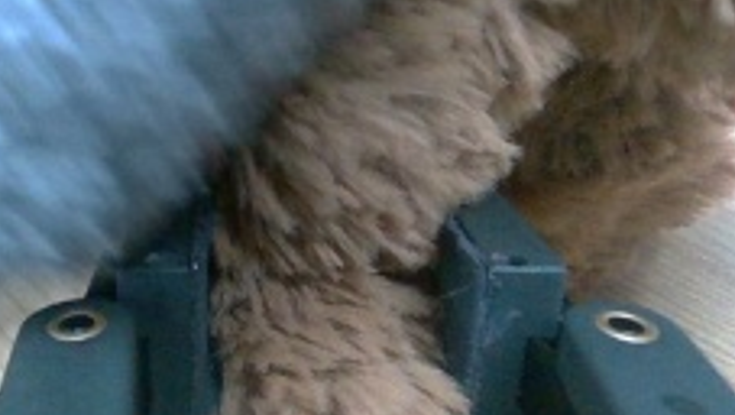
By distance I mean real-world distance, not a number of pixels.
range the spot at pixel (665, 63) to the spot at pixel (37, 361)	3 inches.
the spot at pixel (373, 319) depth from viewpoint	3 inches.
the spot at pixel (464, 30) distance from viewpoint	3 inches.
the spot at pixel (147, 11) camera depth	3 inches.
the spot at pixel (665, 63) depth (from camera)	3 inches.
